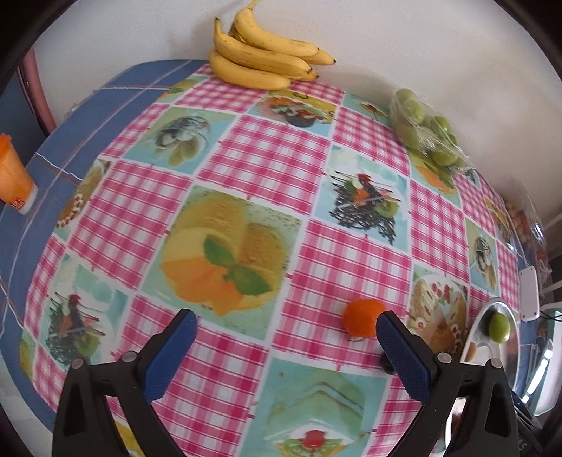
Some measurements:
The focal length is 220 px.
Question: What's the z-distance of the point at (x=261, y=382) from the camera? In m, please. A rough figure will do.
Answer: approx. 0.14 m

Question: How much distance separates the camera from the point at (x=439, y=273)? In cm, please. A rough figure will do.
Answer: approx. 21 cm

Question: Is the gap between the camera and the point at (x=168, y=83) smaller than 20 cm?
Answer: no

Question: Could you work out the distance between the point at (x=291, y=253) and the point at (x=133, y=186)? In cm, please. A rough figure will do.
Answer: approx. 18 cm

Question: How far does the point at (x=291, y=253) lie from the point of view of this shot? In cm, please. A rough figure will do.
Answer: approx. 19 cm

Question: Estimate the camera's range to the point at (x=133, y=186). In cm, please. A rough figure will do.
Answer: approx. 18 cm

